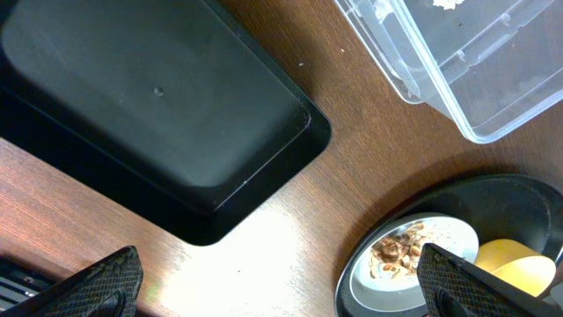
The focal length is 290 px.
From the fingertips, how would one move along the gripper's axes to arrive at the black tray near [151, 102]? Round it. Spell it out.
twelve centimetres to the left, then zero centimetres up, then nineteen centimetres forward
